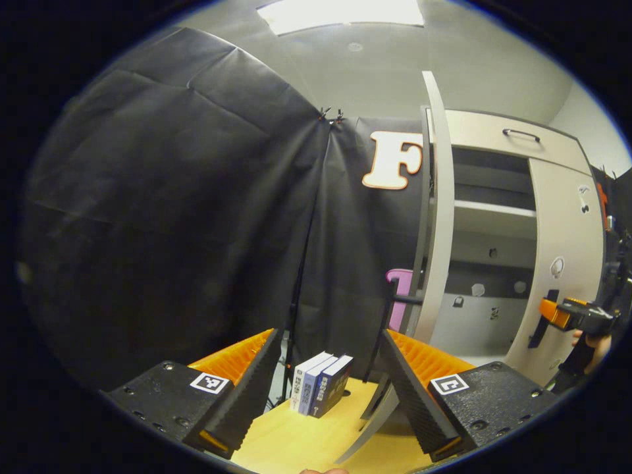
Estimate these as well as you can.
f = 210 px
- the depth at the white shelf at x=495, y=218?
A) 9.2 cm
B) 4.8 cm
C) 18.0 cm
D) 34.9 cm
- D)
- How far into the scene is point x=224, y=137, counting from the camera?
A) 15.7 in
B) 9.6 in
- A)
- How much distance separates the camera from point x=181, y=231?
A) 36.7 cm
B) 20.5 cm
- A)
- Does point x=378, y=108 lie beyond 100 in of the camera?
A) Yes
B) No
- B)
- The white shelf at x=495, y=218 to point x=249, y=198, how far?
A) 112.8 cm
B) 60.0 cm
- B)
